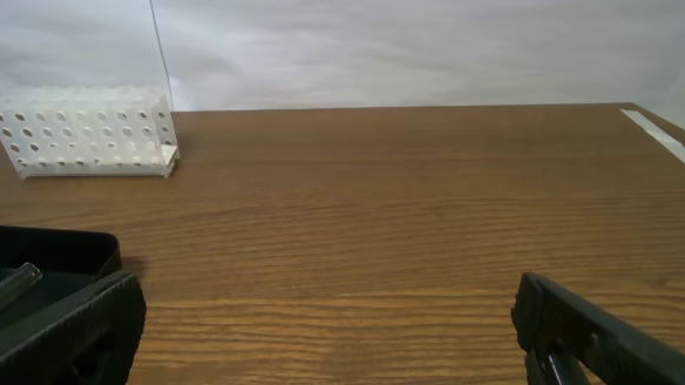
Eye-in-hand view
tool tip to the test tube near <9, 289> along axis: 15.2 cm
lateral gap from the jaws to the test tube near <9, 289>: 26.2 cm to the left
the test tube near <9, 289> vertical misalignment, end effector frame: 15.3 cm down
